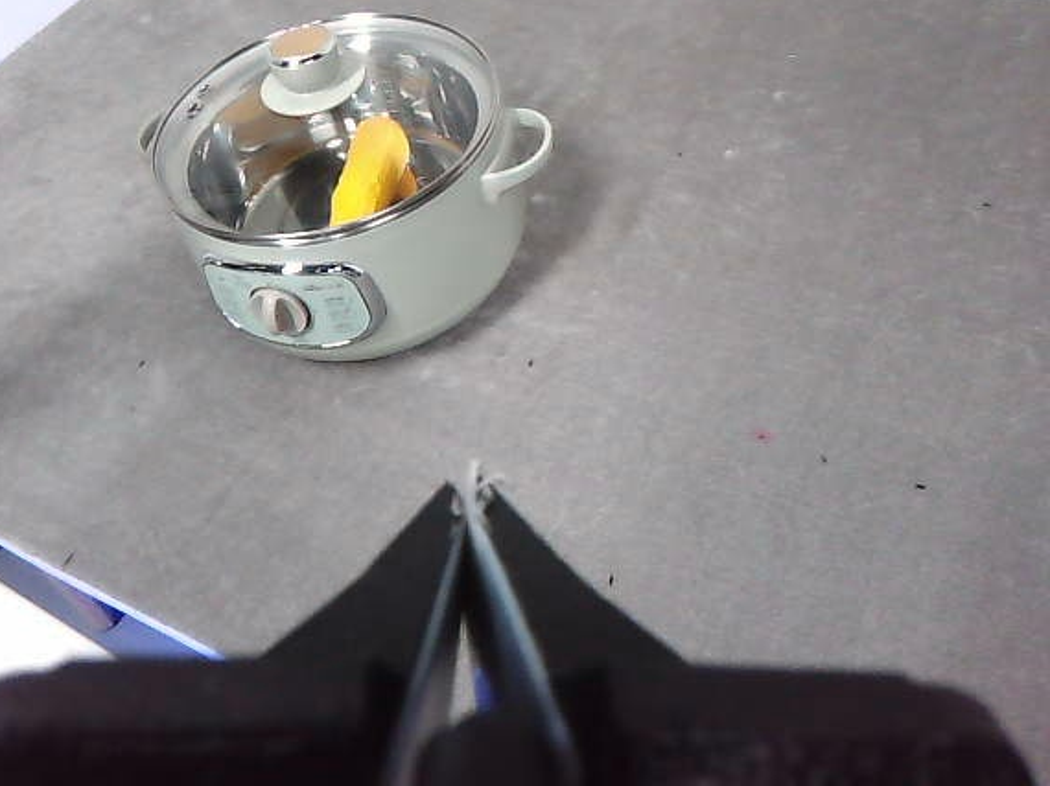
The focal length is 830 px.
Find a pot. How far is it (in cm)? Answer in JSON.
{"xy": [249, 150], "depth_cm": 62.4}
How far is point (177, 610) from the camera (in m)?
0.501
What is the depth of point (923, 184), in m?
0.610
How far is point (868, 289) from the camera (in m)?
0.561
